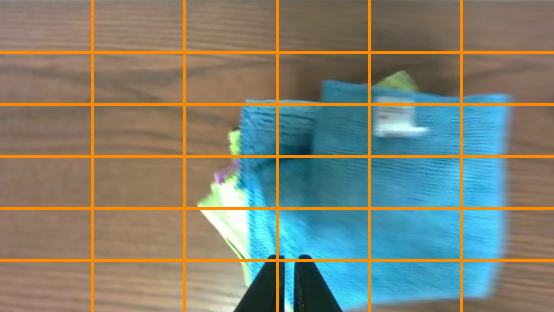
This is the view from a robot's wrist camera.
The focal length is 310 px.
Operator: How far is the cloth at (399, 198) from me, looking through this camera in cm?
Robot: 17.0
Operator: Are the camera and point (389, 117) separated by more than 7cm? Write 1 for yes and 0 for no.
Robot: 1
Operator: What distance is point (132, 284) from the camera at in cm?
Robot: 28.1
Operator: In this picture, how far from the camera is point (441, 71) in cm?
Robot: 28.0
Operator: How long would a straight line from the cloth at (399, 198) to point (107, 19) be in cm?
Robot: 33.3
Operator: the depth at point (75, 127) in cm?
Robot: 31.0
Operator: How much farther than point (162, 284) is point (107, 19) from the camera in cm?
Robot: 4.6
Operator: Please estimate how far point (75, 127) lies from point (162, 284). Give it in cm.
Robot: 17.8
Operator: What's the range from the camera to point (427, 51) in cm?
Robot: 28.4
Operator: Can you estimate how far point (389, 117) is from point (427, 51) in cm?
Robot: 16.1
